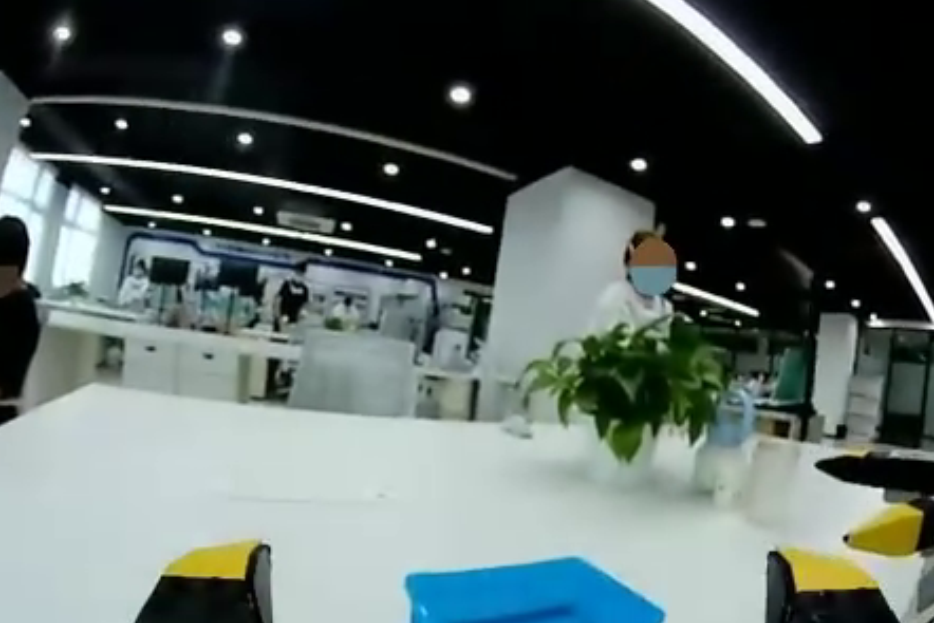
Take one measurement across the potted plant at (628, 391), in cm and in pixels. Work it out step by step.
True size: about 22.9 cm
Opposite edges: (597, 334), (655, 442)
Apparent size = sqrt((655 - 597)^2 + (442 - 334)^2) = 123 px
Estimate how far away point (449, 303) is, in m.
5.115
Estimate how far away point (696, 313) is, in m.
4.635
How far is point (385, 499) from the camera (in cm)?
58.2
